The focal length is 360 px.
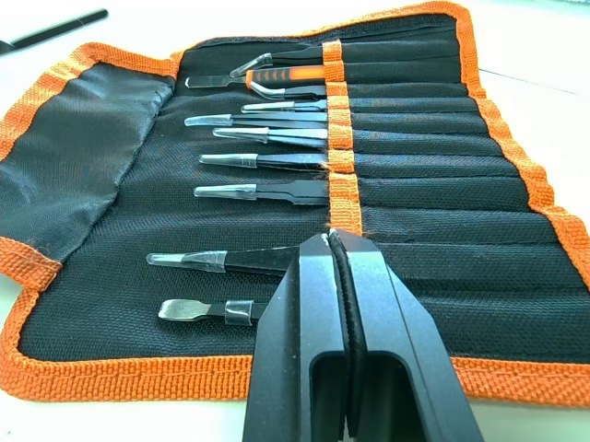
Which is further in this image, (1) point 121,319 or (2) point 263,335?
(1) point 121,319

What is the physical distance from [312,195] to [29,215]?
4.07 inches

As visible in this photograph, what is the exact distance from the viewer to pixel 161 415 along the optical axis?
0.09 metres

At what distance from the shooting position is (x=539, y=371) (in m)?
0.09

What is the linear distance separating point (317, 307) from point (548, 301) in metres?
0.08

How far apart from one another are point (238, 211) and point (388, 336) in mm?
89

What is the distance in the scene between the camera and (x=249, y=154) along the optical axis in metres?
0.16

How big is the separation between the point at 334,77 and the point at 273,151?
64 millimetres

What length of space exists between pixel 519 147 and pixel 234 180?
118 millimetres

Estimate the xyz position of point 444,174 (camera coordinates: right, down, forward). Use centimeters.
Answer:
(5.8, -1.7, 13.9)

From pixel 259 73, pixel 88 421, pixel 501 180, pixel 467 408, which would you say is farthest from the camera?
pixel 259 73

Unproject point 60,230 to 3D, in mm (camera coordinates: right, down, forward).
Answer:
(-84, 4, 127)

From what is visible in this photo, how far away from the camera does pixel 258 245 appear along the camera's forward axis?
0.12 m

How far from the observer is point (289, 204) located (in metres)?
0.14

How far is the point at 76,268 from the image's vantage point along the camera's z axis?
122 millimetres

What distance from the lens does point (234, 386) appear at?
9.4 cm

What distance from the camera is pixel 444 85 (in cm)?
18.3

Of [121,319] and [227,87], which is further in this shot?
[227,87]

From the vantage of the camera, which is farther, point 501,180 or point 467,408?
point 501,180

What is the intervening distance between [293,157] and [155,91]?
3.79 inches

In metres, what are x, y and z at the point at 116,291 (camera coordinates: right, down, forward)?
(-0.058, 0.024, 0.116)

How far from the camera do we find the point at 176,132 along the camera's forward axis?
7.01 inches

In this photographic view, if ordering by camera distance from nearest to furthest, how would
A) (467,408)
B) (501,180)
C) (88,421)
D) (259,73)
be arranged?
(467,408), (88,421), (501,180), (259,73)
